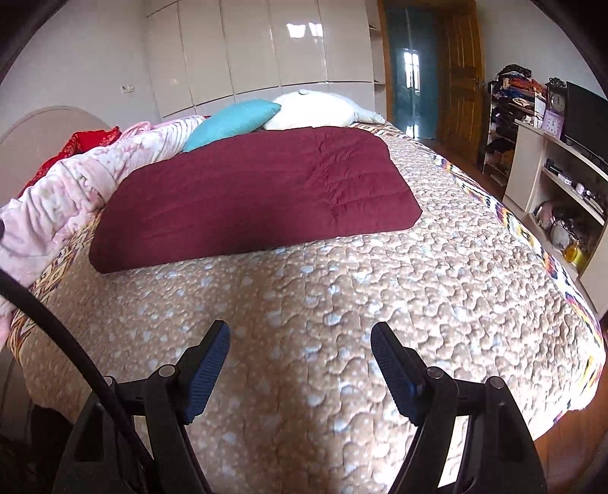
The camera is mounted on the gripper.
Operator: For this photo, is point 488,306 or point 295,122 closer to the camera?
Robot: Point 488,306
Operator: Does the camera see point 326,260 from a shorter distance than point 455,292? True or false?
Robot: False
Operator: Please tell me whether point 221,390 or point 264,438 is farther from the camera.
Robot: Point 221,390
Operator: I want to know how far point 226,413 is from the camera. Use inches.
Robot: Approximately 5.7 in
